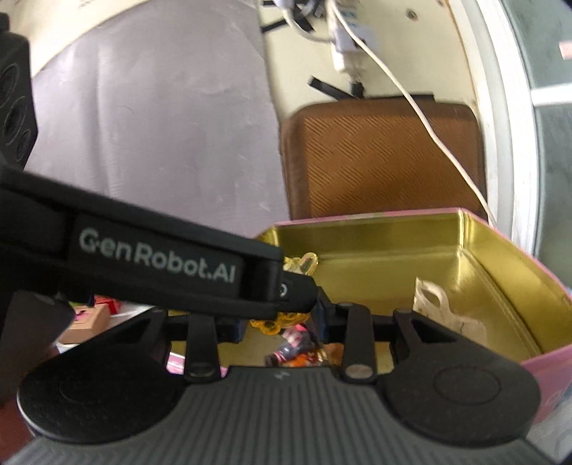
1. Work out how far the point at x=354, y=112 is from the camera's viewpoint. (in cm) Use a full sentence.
The point at x=354, y=112 has a depth from the camera of 34.9 centimeters.
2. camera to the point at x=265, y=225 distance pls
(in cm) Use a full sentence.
The z-distance from the camera to the point at x=265, y=225 is 42.4 centimeters.
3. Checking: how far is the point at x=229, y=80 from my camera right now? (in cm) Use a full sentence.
By my estimate, the point at x=229, y=80 is 36.7 centimeters from the camera.
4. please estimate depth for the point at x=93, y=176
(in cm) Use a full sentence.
Seen from the camera, the point at x=93, y=176 lies at a depth of 42.4 centimeters.
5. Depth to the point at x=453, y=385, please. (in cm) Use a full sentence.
The distance between the lens and the point at x=453, y=385 is 4.4 centimeters.
